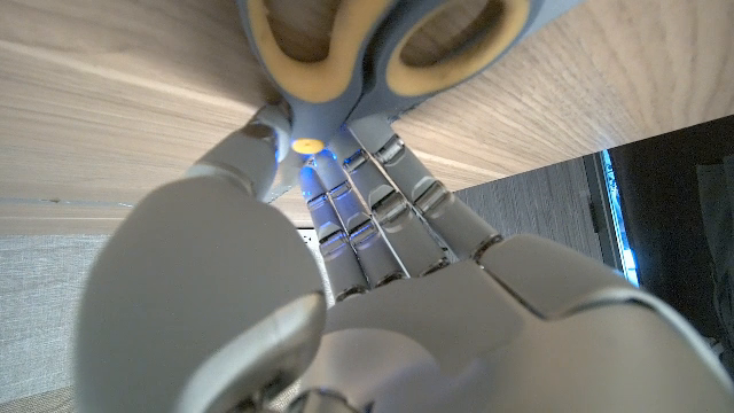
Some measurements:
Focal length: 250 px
The range from the camera to the spot at column 634, row 265 is one hundred two centimetres.
Checking the spot at column 505, row 213 against the spot at column 625, row 259, the farther from the camera turns out to be the spot at column 505, row 213.
